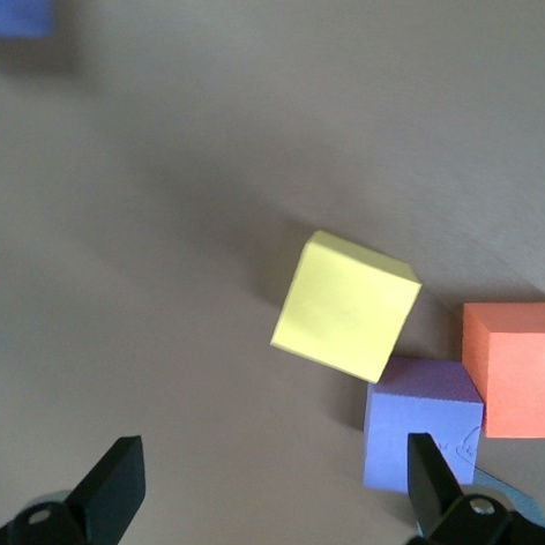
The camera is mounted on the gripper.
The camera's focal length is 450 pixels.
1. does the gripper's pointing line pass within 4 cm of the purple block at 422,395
No
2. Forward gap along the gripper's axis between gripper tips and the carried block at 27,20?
Something like 13.1 cm.
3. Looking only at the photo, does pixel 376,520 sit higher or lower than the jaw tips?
In the photo, pixel 376,520 appears lower than the jaw tips.
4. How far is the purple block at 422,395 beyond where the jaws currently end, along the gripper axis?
Roughly 7.9 cm ahead of the tips.
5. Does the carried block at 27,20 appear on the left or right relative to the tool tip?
Confirmed: left.
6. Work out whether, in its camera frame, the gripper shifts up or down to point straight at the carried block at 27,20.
Move up in the image.
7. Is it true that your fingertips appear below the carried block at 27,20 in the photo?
Yes.
